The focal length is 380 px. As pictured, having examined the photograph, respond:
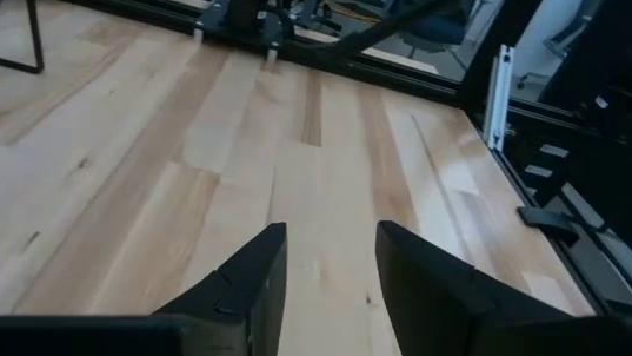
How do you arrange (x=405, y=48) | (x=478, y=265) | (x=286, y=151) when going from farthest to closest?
1. (x=405, y=48)
2. (x=286, y=151)
3. (x=478, y=265)

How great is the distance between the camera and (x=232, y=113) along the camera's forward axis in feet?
1.346

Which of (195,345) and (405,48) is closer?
(195,345)

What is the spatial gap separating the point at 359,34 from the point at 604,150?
0.452 m

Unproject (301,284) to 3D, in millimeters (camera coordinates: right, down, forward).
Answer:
(-10, 72, 260)

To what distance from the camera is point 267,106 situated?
17.48 inches

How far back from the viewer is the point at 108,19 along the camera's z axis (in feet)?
1.698

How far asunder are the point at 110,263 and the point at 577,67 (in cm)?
299.5

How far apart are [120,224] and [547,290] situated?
341mm

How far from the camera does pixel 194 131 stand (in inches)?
14.34

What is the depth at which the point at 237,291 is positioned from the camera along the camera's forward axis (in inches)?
2.56

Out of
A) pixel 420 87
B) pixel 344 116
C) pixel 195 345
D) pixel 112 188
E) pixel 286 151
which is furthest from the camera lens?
pixel 420 87

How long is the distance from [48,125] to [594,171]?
2898mm

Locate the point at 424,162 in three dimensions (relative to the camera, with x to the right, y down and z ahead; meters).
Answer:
(0.124, -0.018, 0.444)

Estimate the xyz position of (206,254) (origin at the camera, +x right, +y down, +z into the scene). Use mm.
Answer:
(-75, 52, 257)

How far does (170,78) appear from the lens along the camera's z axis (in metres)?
0.433

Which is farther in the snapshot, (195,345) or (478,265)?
(478,265)

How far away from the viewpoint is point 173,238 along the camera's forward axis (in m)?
0.259

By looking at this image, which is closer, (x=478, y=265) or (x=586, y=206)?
(x=478, y=265)

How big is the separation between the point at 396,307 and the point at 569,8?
4059mm

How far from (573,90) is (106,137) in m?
2.895

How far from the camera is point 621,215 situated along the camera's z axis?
2.213m

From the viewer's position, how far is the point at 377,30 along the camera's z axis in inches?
21.62
